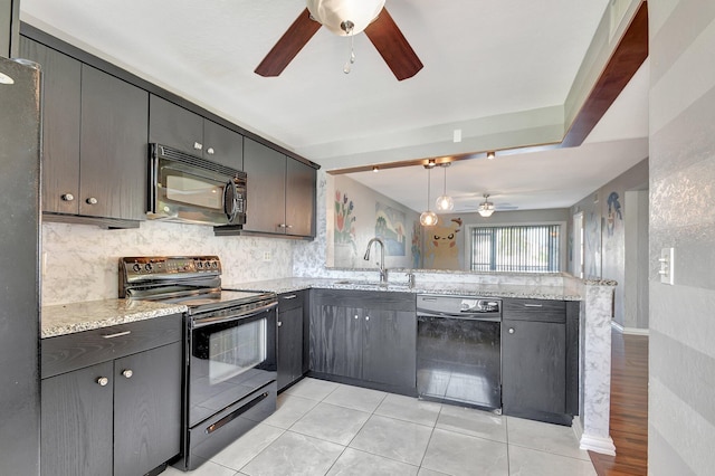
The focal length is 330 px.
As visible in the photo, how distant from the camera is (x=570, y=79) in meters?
2.27

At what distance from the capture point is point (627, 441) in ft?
6.95

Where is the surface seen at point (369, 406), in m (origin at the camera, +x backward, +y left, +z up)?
(-2.56, -0.09, -1.32)

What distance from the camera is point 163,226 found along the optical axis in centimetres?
239

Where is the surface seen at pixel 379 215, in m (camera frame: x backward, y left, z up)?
(-5.86, -0.39, 0.41)

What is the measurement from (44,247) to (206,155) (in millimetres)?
1052

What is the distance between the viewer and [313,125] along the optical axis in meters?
3.18

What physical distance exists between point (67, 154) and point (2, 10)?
791 mm

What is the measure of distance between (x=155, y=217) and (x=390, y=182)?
141 inches

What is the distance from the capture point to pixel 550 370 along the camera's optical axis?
231 cm

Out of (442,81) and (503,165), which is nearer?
(442,81)

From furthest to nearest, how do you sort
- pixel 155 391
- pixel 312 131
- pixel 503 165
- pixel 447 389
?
1. pixel 503 165
2. pixel 312 131
3. pixel 447 389
4. pixel 155 391

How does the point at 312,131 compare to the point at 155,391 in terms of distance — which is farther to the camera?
the point at 312,131

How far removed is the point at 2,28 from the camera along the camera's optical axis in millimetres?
963

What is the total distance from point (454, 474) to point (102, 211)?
238 cm

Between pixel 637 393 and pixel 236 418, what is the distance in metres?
3.24

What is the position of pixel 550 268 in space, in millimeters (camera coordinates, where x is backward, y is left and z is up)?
(-8398, -4945, -788)

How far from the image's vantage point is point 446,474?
5.86ft

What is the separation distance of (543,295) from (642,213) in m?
3.23

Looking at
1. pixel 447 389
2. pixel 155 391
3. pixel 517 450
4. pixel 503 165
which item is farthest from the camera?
pixel 503 165

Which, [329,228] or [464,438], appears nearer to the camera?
[464,438]

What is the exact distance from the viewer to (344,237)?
4477 millimetres

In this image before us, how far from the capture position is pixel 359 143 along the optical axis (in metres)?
3.53
